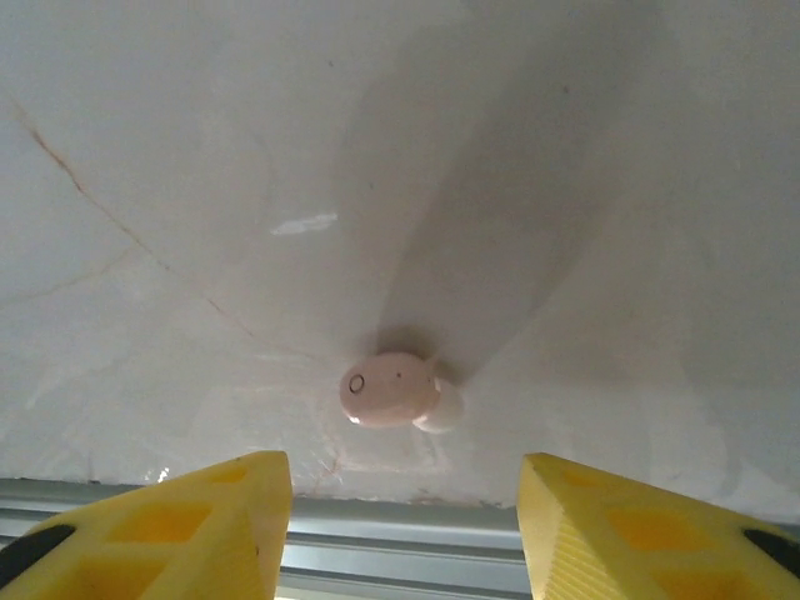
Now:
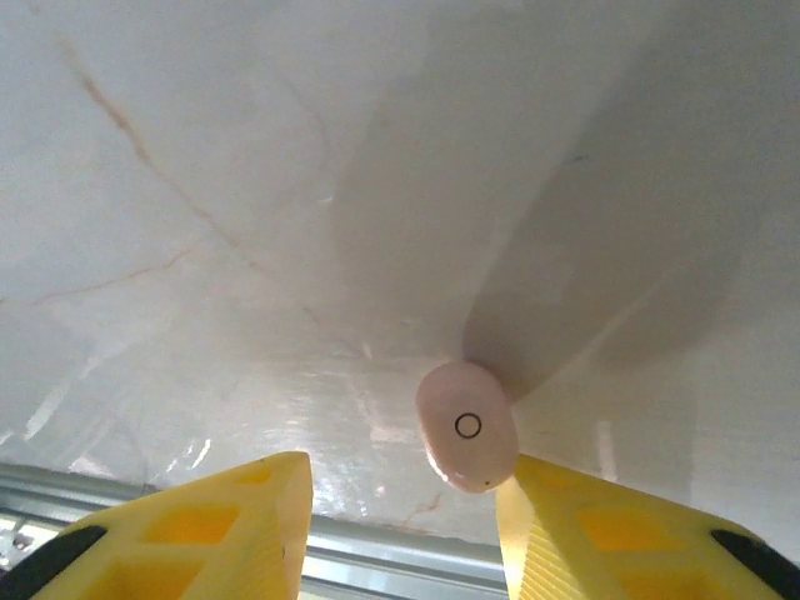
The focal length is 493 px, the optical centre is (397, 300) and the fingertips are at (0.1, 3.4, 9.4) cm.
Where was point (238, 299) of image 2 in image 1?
[157, 305]
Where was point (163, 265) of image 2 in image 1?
[85, 280]
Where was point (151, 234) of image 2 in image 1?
[80, 254]
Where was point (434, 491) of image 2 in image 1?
[331, 457]
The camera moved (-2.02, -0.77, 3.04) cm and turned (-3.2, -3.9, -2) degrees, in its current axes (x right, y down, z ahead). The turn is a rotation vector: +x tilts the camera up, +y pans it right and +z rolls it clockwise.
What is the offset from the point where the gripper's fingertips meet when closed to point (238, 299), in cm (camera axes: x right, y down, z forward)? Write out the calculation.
Match in image 1: (157, 305)
Lens distortion: small
With the camera's turn undone = (157, 305) rotated by (3.2, 3.9, 2) degrees = (197, 270)
Disparity in x = 197 - 238 = -41 px
Pixels from centre = 197 - 397 = -200 px
Depth = (focal length * move right - pixels from centre * move ahead) / disparity = (493 * (-2.02) - (-200) * 3.04) / (-41) = (-995.86 - (-608)) / (-41) = -387.86 / (-41) = 9.5 cm
Right of the camera = (x - centre x) * depth / focal length = (238 - 397) * 9.5 / 493 = -3.1 cm
Down from the camera = (y - centre y) * depth / focal length = (299 - 300) * 9.5 / 493 = 0.0 cm
Offset = (right, down, depth) - fingertips = (-3.1, 0.0, 9.5) - (0.1, 3.4, 9.4) = (-3.2, -3.4, 0.1) cm
If I closed now, would that point be between the fingertips? no
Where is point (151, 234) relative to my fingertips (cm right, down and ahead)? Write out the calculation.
Match in image 1: (80, 254)
Lens distortion: small, but the shift is too small to rely on once the turn is undone
Depth by eye ≈ 8.8 cm
Right of the camera = (x - centre x) * depth / focal length = (151 - 397) * 8.8 / 493 = -4.4 cm
Down from the camera = (y - centre y) * depth / focal length = (234 - 300) * 8.8 / 493 = -1.2 cm
Offset = (right, down, depth) - fingertips = (-4.4, -1.2, 8.8) - (0.1, 3.4, 9.4) = (-4.5, -4.6, -0.6) cm
If I closed now, would that point be between the fingertips? no
